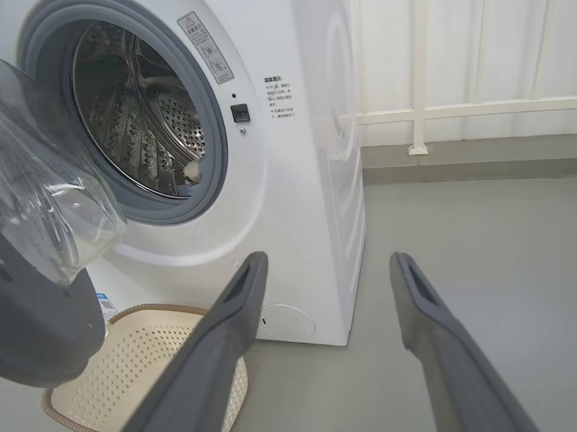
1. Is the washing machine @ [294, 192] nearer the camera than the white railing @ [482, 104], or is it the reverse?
the washing machine
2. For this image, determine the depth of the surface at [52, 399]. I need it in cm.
47 centimeters
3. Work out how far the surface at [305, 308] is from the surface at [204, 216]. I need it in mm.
217 millimeters
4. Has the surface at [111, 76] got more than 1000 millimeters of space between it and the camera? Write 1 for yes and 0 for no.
0
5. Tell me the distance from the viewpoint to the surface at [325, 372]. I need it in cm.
52 centimeters
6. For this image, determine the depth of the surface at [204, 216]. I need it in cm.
49 centimeters
